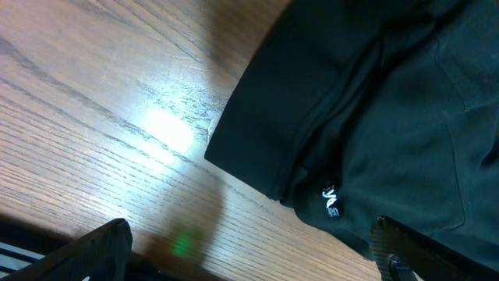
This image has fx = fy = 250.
Say how far the tool tip is from the tiny white logo seen at (328, 191). Report lengths in centimetres. The separation between the fingertips and the tiny white logo seen at (328, 191) measures 12 cm.
Compared with the jaws, is the black garment seen at (361, 112) on the left or the right? In the photo, the black garment seen at (361, 112) is found to the right of the gripper.
Advance the TCP 5 cm along its approach direction: would it remain short of the black garment seen at (361, 112)? Answer yes or no. Yes
